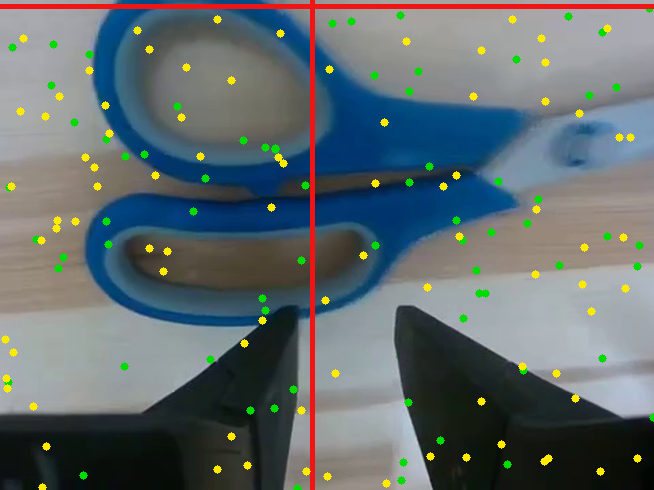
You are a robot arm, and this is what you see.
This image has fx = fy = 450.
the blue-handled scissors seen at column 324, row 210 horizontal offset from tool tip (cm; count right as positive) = -0.6
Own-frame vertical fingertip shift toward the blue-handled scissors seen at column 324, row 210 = up
